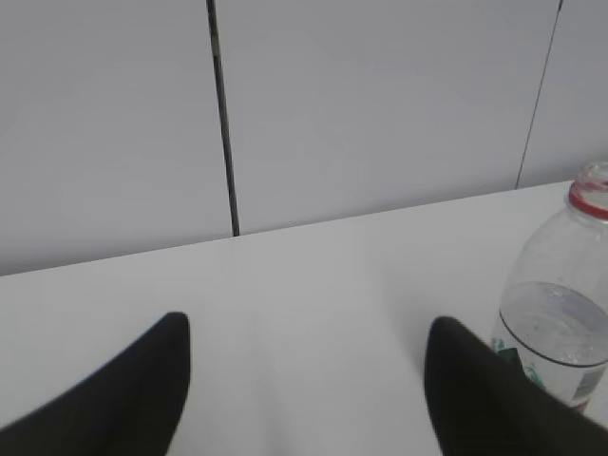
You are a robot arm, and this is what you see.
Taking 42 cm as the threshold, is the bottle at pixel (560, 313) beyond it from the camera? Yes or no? no
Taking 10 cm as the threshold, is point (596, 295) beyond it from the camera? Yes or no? yes
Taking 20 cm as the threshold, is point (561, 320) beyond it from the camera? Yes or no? yes
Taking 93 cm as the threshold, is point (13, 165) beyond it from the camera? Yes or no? no
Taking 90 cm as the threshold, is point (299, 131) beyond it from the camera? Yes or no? no
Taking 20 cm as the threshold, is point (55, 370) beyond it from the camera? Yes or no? yes
